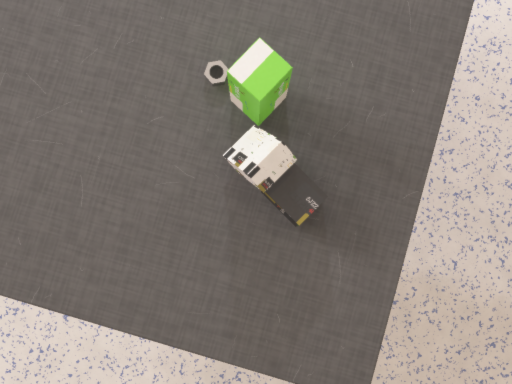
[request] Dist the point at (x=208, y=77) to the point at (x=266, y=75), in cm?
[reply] 13
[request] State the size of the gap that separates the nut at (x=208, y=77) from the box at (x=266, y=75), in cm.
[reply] 2
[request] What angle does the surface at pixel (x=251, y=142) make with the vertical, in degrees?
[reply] 34
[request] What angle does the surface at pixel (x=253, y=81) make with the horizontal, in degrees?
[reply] 0
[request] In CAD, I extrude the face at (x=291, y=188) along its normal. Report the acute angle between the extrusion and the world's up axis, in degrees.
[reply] 0
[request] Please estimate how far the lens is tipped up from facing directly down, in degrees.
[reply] 5
